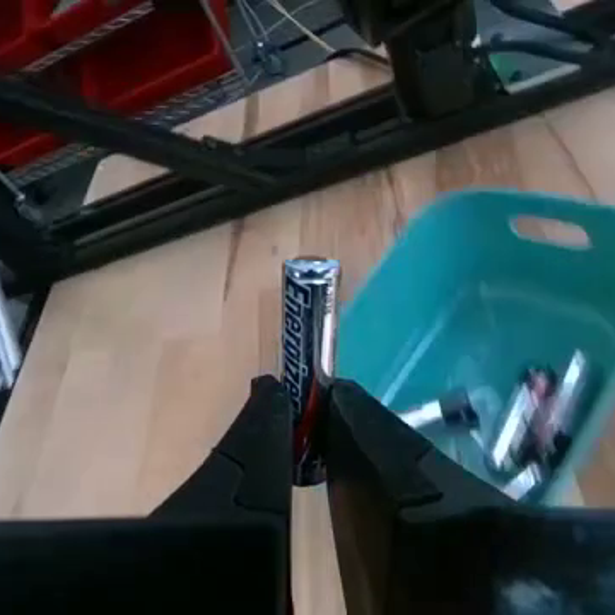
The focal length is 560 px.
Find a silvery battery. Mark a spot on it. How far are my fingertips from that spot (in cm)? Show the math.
Where the fingertips would meet: at (308, 404), depth: about 10.9 cm
Silvery battery: at (310, 274), depth: about 9.1 cm
Ahead = object depth - fingertip depth = 9.1 - 10.9 = -1.8 cm
Right of the fingertips: about -0.1 cm
Down from the fingertips: about -2.4 cm
Distance = sqrt(ahead^2 + right^2 + down^2) = sqrt((-1.8)^2 + (-0.1)^2 + (-2.4)^2) = 3.0 cm
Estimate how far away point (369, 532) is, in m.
0.066
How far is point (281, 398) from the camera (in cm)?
9.4
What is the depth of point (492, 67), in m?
0.349
